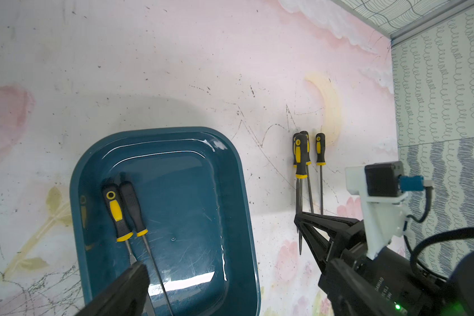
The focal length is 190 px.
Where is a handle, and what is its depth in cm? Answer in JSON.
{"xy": [111, 194], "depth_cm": 21.0}
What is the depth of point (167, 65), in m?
0.26
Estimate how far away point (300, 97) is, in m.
0.39
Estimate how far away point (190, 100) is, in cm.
27.6
